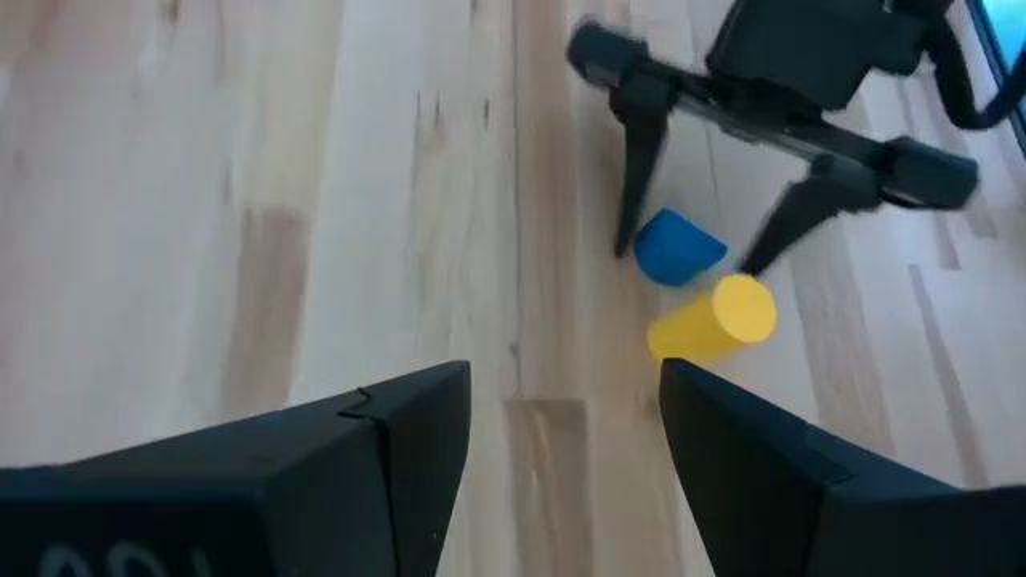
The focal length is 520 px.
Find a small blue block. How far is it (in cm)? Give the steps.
Location: (678, 250)
Edges: (648, 223), (698, 273)
Size in pixels = sqrt((698 - 648)^2 + (273 - 223)^2) = 71 px
Actual size ≈ 3.6 cm
Distance from the camera = focal length * actual size / size in pixels = 520 * 3.6 / 71 = 26.4 cm
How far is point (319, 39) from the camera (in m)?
0.276
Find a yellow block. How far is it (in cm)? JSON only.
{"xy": [725, 321], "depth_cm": 21.1}
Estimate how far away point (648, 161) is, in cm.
25.0
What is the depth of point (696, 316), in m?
0.225
